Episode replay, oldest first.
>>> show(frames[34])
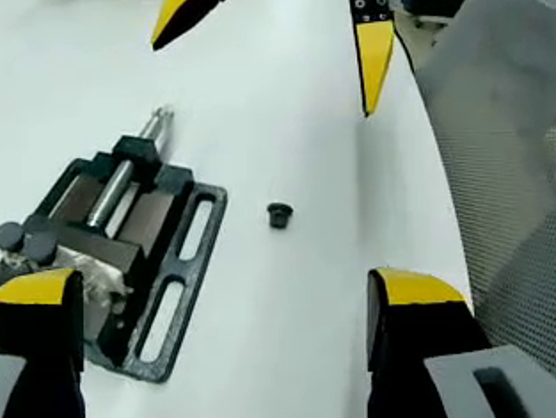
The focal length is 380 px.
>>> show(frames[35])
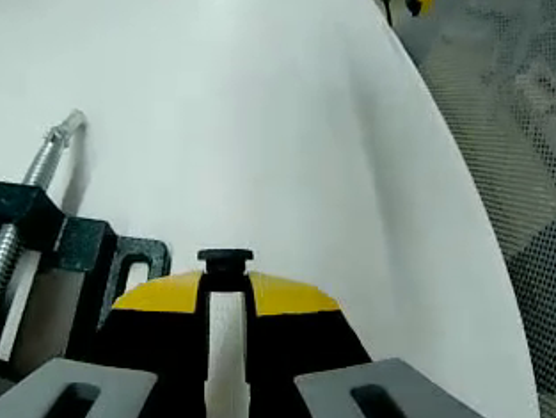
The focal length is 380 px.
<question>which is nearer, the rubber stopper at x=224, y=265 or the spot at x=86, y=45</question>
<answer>rubber stopper at x=224, y=265</answer>
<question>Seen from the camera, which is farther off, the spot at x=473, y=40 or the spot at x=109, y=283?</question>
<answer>spot at x=473, y=40</answer>
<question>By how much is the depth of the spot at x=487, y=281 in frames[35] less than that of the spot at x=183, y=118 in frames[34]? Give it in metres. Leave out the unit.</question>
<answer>0.165</answer>
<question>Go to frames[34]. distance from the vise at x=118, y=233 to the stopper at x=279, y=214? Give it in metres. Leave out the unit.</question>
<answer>0.110</answer>
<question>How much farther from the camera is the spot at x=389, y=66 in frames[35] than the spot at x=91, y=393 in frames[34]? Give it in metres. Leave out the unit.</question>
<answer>0.132</answer>
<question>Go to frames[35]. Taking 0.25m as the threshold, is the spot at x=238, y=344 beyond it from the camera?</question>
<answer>no</answer>
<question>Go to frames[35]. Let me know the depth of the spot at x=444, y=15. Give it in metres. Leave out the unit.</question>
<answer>0.276</answer>
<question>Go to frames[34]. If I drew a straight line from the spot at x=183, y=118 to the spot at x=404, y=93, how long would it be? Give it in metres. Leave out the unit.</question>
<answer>0.260</answer>
